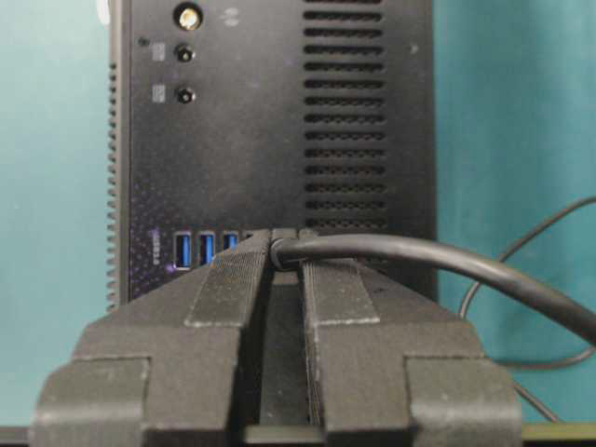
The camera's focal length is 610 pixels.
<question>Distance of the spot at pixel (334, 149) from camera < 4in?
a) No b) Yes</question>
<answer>a</answer>
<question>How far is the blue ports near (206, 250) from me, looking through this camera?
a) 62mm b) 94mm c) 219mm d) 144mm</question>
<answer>c</answer>
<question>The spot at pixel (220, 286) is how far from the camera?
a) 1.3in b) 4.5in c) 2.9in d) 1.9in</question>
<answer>b</answer>
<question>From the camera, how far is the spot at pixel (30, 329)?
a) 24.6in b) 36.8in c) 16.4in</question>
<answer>c</answer>
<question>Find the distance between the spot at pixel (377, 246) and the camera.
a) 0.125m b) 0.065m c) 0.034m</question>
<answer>a</answer>
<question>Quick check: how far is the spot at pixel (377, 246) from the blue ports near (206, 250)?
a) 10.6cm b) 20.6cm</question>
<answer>a</answer>
